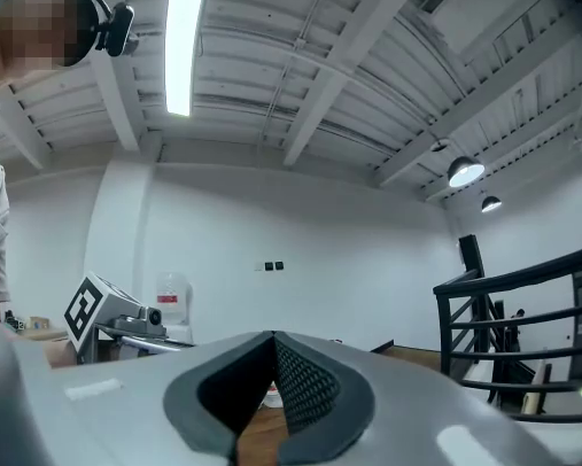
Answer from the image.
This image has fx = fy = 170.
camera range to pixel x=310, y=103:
158.4 cm
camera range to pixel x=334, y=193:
261.5 cm
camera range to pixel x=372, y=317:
219.1 cm
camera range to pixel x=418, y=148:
232.1 cm
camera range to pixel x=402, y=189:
354.2 cm
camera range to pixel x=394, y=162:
275.8 cm
